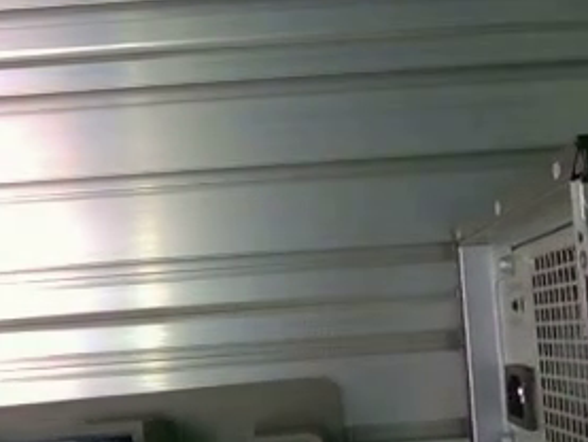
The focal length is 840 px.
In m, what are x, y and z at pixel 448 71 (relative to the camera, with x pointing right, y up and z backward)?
(0.071, 0.068, -0.389)

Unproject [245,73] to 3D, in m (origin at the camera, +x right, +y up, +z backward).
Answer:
(-0.022, 0.066, -0.390)

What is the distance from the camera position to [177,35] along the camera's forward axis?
0.39 meters

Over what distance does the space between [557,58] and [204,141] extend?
0.17 m

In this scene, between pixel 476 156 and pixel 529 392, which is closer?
pixel 529 392

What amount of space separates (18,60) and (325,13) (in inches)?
5.58

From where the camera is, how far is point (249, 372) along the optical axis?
372 millimetres

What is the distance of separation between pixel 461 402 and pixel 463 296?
48 mm

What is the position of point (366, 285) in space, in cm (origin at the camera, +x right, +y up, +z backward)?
(3.3, -2.9, -37.6)

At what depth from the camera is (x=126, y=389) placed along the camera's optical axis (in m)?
0.37

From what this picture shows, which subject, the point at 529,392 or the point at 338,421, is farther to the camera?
the point at 338,421

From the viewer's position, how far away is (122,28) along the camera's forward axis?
1.292 ft

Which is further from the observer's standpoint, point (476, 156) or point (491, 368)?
point (476, 156)

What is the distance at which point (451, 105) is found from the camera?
0.39 metres

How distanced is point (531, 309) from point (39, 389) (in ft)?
0.71

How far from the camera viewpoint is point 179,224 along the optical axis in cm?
38.1

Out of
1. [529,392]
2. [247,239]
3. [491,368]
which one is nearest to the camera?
[529,392]

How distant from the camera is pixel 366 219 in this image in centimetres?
38.0

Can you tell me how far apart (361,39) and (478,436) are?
186 millimetres

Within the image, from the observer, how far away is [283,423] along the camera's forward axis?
36.3 centimetres

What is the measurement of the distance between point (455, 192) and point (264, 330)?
0.11m

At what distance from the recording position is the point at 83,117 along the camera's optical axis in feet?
1.27

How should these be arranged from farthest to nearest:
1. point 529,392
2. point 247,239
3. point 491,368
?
point 247,239 > point 491,368 > point 529,392
